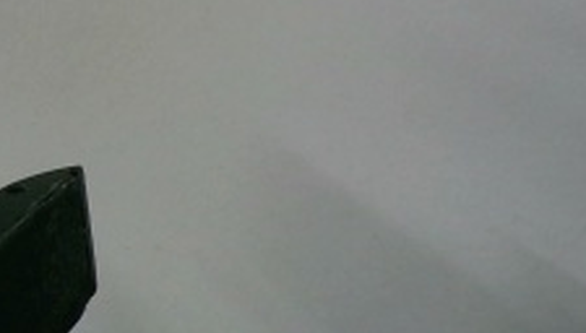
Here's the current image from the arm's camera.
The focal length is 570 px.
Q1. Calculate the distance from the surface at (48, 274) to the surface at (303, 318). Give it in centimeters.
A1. 6.7

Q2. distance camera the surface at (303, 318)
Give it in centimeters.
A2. 13.2

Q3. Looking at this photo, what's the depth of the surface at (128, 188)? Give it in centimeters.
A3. 16.3

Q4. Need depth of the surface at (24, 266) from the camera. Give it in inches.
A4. 2.9

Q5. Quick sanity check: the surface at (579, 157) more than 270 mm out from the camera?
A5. no

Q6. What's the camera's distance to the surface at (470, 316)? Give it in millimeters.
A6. 123

